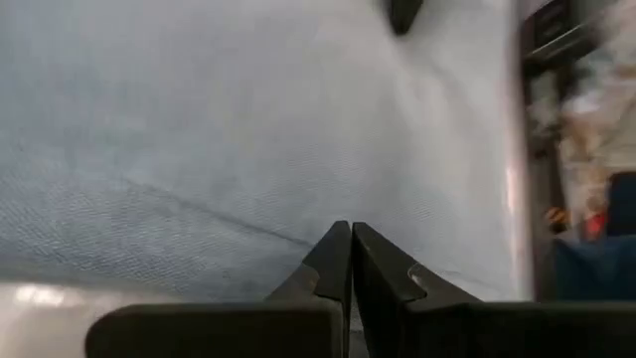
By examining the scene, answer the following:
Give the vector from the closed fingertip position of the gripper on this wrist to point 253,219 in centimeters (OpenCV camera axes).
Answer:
(-3.7, -0.4, 2.0)

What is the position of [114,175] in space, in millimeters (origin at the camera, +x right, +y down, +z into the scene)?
(-72, -2, 111)

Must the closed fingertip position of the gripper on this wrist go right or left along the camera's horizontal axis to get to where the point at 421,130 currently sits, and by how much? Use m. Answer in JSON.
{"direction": "right", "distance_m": 0.048}

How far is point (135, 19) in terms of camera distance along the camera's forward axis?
0.12m

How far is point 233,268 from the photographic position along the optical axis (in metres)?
0.12

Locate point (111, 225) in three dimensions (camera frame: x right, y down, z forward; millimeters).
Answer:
(-70, 14, 107)

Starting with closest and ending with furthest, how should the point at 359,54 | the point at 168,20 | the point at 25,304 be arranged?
the point at 25,304 → the point at 168,20 → the point at 359,54

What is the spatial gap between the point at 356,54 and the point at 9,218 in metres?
0.16

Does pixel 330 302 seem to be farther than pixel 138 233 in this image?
No

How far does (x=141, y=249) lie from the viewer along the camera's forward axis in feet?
0.36

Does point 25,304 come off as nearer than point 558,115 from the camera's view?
Yes

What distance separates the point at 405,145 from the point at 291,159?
0.07 meters

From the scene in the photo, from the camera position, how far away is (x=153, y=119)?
120 millimetres

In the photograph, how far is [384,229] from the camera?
6.12 inches

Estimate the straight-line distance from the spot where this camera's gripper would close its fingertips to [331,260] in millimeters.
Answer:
34

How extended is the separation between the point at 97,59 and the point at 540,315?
14.3cm

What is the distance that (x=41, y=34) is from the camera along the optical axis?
0.11 m

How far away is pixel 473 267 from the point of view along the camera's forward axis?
175 millimetres

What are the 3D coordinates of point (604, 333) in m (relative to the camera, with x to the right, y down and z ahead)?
(0.031, 0.017, 0.035)

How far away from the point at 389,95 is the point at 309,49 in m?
0.05

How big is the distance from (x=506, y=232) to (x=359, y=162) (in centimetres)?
11.1

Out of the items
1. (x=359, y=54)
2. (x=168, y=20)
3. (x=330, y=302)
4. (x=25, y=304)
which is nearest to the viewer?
(x=330, y=302)

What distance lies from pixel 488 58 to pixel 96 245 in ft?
0.86

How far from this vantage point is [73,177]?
106 mm

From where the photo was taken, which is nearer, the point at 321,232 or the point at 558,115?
the point at 321,232

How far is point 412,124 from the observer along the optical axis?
0.18 m

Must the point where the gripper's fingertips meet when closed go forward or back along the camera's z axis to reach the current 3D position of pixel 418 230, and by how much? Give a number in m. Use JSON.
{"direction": "forward", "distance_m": 0.056}
